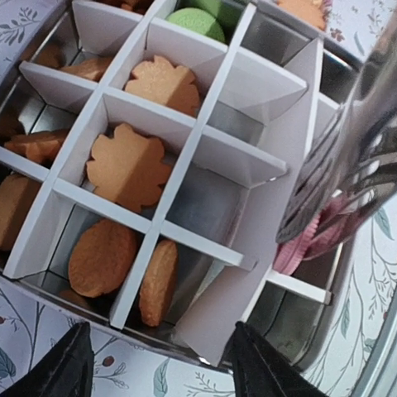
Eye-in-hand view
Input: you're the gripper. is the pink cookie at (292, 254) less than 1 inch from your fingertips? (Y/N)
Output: N.
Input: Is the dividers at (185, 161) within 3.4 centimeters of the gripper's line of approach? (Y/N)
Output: N.
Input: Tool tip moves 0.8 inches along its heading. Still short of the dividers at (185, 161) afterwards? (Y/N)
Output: Y.
